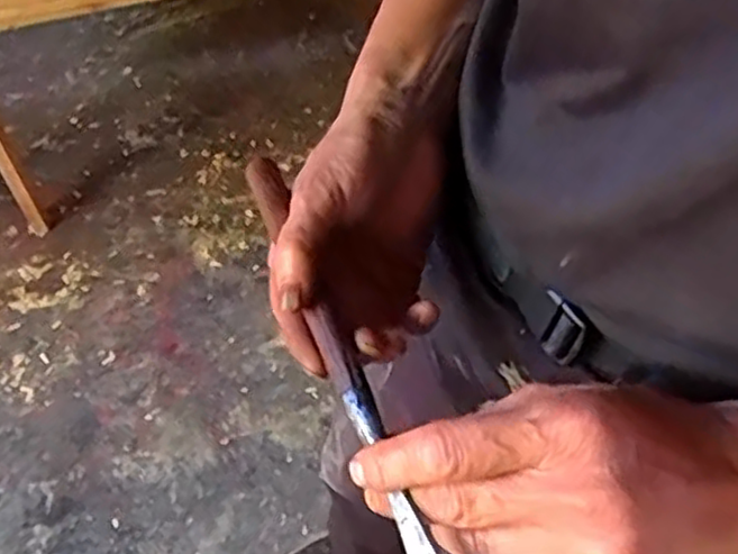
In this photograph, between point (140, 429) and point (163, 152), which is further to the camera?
point (163, 152)

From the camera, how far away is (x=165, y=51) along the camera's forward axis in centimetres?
221.5

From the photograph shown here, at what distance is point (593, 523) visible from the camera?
0.272 metres

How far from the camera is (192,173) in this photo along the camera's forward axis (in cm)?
189.2

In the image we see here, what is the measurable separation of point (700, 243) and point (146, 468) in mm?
1259

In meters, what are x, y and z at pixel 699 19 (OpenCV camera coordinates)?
(0.105, -0.082, 0.269)

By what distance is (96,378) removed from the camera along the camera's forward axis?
1.475m

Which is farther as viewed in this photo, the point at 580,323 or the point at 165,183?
the point at 165,183

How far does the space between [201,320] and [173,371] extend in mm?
138

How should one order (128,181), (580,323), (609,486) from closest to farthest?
1. (609,486)
2. (580,323)
3. (128,181)

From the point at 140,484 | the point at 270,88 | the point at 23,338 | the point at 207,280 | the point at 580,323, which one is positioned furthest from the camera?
the point at 270,88

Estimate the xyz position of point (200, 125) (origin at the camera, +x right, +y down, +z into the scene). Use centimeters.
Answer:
(-43.8, -39.2, 202.5)

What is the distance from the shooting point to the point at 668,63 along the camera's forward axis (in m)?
0.287

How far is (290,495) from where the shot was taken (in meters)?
1.400

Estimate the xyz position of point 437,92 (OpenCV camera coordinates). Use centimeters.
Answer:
(3.6, -10.1, 44.5)

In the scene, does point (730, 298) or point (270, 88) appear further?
point (270, 88)

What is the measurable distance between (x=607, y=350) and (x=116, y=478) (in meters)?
1.184

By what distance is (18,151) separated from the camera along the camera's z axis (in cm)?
183.6

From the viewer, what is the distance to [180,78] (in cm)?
212.9

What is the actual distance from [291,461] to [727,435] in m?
1.187

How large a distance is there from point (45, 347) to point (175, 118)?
76.8cm

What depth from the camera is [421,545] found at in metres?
0.300

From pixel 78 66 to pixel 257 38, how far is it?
0.508 meters
